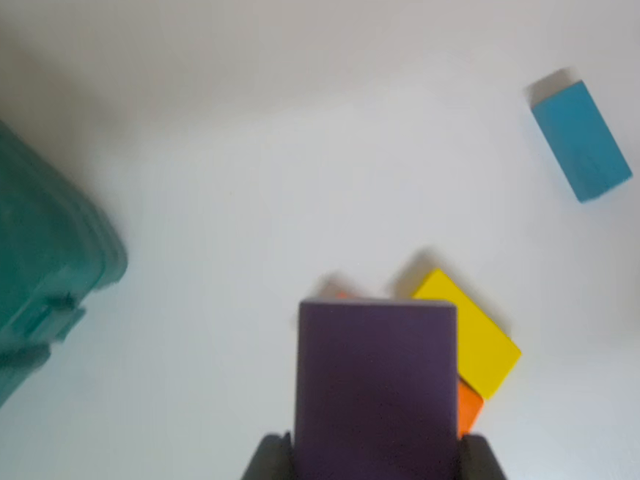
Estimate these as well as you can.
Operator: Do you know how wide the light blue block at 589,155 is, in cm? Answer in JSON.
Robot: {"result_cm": 3.2}
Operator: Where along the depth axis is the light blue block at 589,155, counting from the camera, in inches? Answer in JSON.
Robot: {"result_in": 10.5}
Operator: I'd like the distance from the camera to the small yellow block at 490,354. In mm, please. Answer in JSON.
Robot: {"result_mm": 241}
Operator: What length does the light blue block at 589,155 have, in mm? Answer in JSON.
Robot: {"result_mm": 57}
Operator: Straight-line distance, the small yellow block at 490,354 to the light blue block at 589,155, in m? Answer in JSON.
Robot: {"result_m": 0.113}
